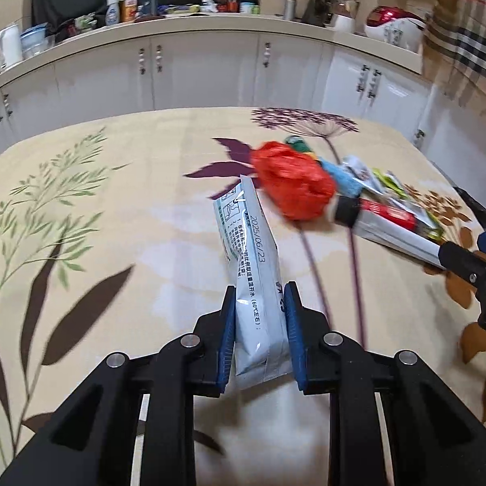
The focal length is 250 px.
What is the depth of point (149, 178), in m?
0.214
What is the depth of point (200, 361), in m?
0.072
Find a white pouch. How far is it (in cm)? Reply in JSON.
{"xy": [262, 359], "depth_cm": 9.4}
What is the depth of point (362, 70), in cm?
74.1
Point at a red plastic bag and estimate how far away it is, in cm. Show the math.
Pixel: (296, 183)
Endpoints: (267, 142), (320, 214)
Span in pixels = √((320 − 267)² + (214 − 142)²) = 89 px
Real span ≈ 6.7 cm
Distance = focal length × real span / span in pixels = 250 × 6.7 / 89 = 18.8 cm
